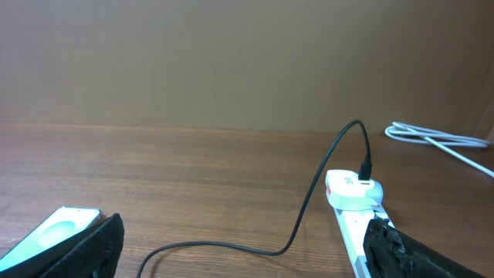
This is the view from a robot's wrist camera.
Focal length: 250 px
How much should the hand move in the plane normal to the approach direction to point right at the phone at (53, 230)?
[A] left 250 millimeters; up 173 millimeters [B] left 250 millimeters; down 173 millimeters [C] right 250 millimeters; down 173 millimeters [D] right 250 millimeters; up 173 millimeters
[B]
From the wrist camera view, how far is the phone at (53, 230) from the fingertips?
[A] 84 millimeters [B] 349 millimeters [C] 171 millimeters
[B]
